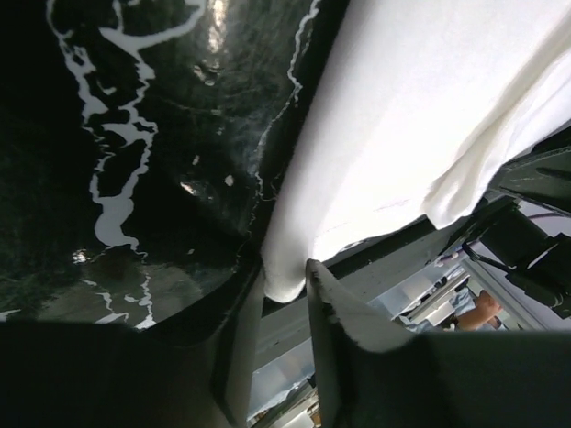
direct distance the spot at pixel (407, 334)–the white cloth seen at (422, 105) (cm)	10.8
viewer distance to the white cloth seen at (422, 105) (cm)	12.3
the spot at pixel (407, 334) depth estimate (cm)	3.4
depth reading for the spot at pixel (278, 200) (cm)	11.6
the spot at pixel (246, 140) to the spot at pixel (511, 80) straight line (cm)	12.9
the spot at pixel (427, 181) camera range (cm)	18.3
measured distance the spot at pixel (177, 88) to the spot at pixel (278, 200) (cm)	5.5
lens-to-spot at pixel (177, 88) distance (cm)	6.8
